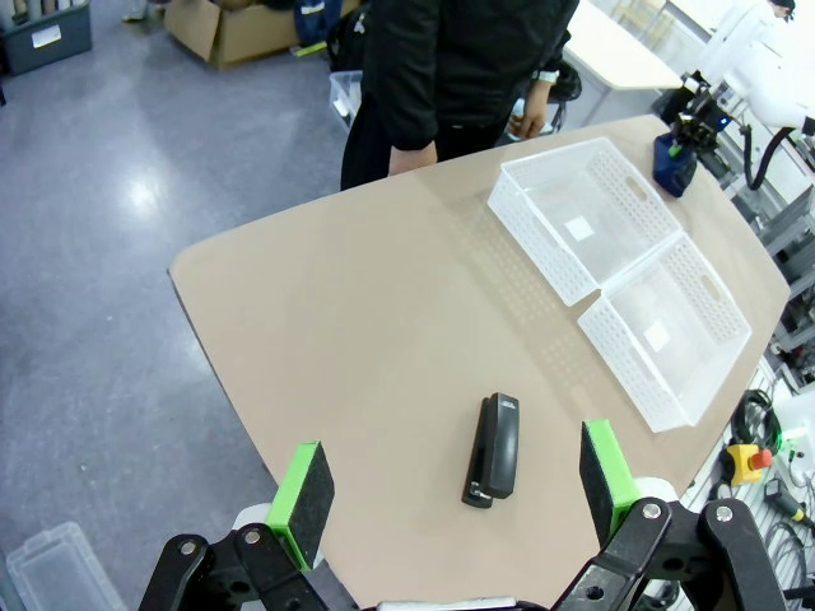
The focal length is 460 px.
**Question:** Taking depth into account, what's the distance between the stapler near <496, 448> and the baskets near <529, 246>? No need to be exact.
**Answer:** That's roughly 30 centimetres.

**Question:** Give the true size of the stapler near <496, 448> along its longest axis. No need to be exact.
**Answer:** About 12 centimetres.

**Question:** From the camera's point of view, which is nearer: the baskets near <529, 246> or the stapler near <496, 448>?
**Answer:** The stapler sits closer.

